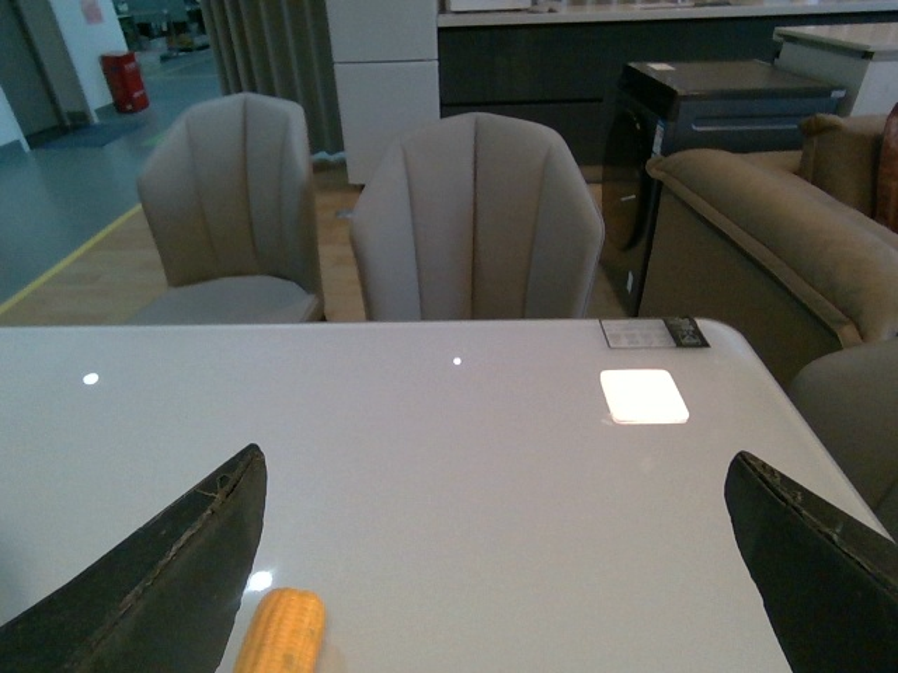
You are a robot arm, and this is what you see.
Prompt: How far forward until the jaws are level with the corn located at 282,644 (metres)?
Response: Still 0.146 metres.

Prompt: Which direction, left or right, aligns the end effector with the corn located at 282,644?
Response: Left, no doubt.

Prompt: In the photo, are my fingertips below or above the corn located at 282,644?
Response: In the photo, the fingertips are above the corn located at 282,644.

